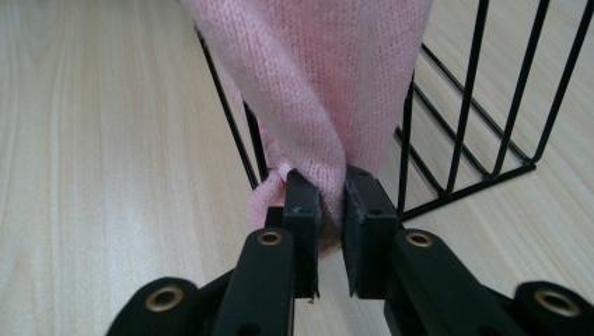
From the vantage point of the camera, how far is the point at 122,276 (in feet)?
0.462

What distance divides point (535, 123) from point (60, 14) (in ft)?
1.183

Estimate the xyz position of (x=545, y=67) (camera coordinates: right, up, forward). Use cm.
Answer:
(19.2, 7.7, 23.3)

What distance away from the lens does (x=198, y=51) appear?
225 millimetres

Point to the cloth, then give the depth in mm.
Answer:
[315,84], 86 mm

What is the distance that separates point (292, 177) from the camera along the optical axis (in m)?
0.097

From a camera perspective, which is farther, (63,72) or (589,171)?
(63,72)

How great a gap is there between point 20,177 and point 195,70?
0.390ft

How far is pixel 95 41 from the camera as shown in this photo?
0.738 ft

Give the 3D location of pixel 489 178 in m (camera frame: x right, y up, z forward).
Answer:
(0.112, -0.006, 0.175)

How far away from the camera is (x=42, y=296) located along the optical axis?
0.442ft

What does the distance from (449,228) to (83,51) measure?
0.269 m

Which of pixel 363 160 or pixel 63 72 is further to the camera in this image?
pixel 63 72

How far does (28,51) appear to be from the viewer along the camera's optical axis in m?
0.216

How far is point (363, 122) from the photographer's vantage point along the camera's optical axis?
0.093 meters

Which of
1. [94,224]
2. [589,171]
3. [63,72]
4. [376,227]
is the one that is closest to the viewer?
[376,227]

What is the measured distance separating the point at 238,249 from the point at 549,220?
6.64 inches

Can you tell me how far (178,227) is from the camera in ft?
0.506
